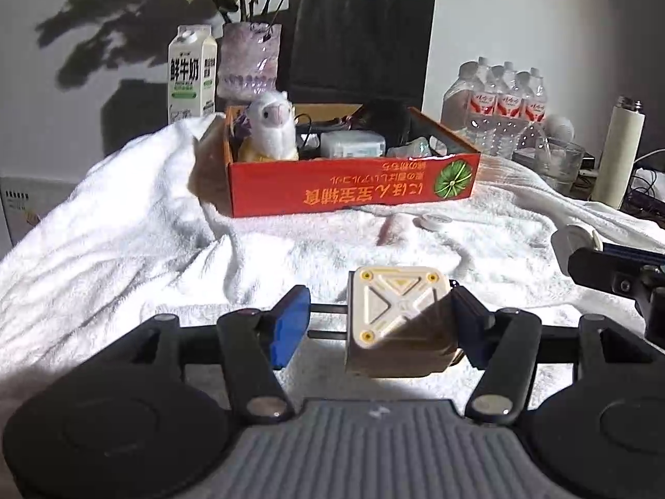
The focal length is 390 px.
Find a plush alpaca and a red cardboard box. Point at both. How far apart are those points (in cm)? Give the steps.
Plush alpaca: pixel (271, 117), depth ≈ 39.9 cm
Red cardboard box: pixel (285, 187), depth ≈ 41.8 cm
Offset across the image ≈ 7.6 cm
Depth offset = 41.8 - 39.9 = 1.9 cm
Straight-line distance = √(offset across the image² + depth offset²) = √(7.6² + 1.9²) = 7.8 cm
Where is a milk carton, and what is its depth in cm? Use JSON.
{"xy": [193, 51], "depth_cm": 56.7}
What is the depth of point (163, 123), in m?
0.768
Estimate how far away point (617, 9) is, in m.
0.736
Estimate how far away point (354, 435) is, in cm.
5.3
